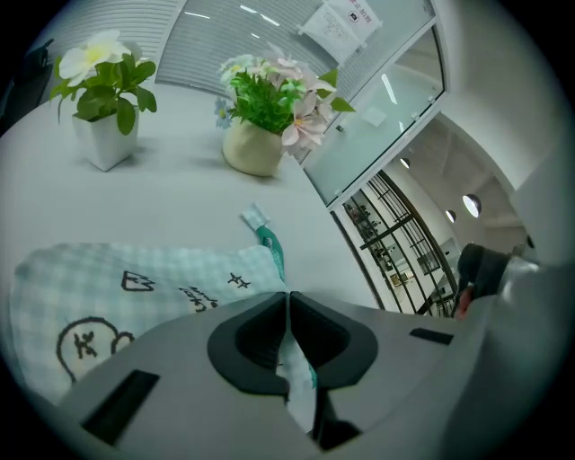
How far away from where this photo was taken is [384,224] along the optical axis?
5.352ft

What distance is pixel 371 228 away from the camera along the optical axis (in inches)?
70.74

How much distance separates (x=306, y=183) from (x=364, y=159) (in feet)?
5.517

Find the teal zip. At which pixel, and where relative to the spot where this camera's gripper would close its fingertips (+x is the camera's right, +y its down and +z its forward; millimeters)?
(274, 249), offset (-22, -29, 38)

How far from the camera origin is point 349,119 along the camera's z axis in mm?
1541

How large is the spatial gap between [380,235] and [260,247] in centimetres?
191.8

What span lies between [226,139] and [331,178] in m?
1.951

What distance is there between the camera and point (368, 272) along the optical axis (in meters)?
1.630

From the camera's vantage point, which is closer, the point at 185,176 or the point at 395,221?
the point at 185,176

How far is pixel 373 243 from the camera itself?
1.695 metres

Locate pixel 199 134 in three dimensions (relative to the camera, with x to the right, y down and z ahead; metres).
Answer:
(-0.176, -0.187, 0.211)

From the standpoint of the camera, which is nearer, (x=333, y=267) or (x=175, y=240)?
(x=175, y=240)

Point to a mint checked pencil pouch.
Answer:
[135,287]

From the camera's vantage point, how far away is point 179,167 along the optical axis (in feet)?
0.479

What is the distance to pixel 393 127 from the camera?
3.710 ft

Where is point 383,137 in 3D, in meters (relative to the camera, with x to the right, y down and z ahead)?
(1.166, -1.100, 1.255)

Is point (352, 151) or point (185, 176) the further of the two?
point (352, 151)

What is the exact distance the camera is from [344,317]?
5.9 centimetres

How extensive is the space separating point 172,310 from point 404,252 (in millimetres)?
2286
